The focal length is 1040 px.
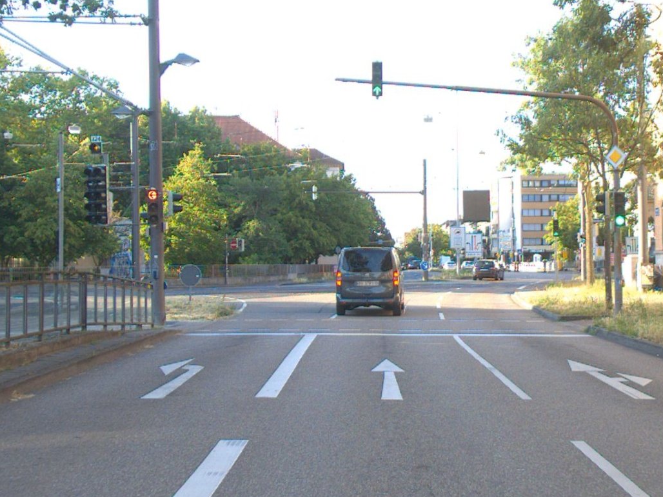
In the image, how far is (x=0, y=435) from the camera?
9543mm

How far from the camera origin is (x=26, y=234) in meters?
66.9

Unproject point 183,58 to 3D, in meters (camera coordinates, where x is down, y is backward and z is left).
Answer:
(-4.39, -25.57, 3.56)

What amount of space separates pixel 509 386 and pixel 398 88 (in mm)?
13911

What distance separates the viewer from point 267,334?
22.4 m

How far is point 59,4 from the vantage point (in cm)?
1701

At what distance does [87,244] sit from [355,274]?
147 ft

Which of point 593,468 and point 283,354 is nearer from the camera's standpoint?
point 593,468

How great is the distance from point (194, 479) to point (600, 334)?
53.4 ft

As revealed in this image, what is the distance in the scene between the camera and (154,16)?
25573 mm

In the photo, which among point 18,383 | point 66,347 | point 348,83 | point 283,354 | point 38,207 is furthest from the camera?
point 38,207

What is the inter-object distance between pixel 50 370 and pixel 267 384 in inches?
112

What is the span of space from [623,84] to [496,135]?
12.9ft

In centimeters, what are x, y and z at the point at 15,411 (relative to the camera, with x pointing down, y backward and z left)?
(163, -1118, 331)

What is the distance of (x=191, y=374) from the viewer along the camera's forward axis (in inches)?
569

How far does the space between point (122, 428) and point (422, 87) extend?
17180 millimetres

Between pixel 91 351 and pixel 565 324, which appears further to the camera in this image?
pixel 565 324

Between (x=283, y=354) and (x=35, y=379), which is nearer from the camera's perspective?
(x=35, y=379)

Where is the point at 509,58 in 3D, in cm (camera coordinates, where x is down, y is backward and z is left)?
(-753, -4288, -736)

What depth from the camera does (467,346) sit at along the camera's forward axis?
19.3 m

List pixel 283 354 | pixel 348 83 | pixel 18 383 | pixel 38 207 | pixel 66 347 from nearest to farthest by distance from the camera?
pixel 18 383 → pixel 66 347 → pixel 283 354 → pixel 348 83 → pixel 38 207

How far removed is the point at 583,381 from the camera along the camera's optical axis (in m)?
13.6

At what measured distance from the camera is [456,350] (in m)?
18.3
